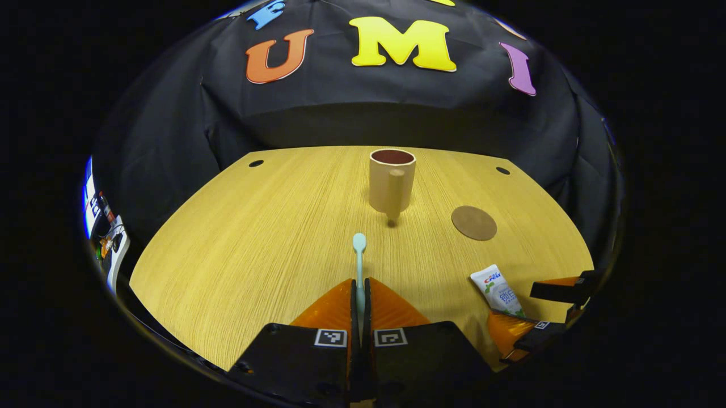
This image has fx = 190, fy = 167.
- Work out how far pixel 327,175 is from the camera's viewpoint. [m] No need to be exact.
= 0.41
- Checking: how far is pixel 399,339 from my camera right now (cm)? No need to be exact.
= 6
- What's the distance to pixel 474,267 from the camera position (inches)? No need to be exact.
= 8
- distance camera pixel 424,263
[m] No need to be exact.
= 0.22
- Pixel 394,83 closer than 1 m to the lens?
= Yes
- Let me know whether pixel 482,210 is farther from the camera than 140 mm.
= Yes
